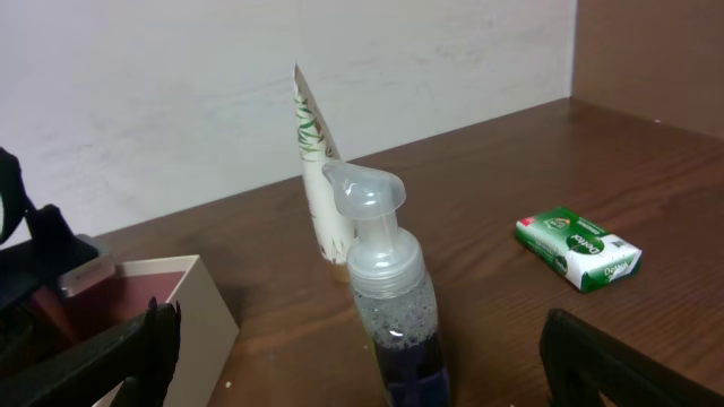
Measure the sideways offset of the green packet from the jaws. Round it. Spell it out. Answer: nineteen centimetres to the right
How far away does the green packet sit from the point where this was shot? Round it. Spell it out. Answer: thirty centimetres
